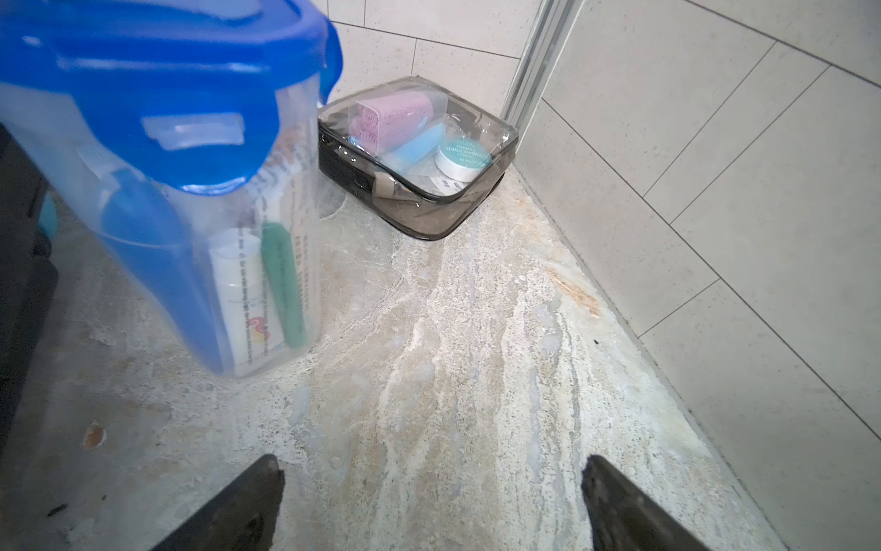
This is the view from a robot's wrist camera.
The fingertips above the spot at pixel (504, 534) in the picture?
Yes

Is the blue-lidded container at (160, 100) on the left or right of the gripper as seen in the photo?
Left

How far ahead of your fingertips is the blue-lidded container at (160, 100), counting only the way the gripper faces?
10 millimeters

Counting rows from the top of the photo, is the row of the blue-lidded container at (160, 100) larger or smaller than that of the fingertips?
Smaller

